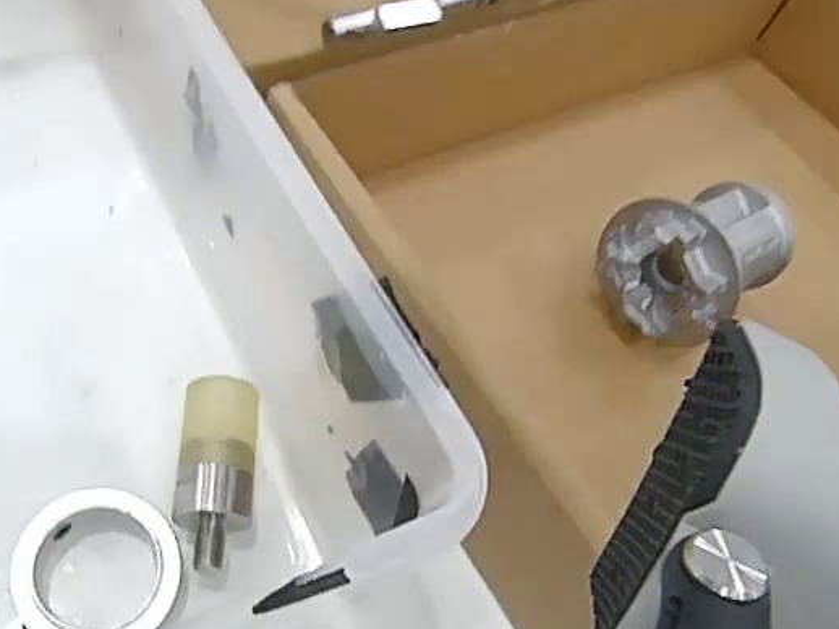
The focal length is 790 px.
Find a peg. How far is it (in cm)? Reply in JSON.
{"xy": [214, 454], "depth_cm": 24.9}
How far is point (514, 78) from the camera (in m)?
0.34
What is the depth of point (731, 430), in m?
0.09
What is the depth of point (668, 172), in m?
0.37
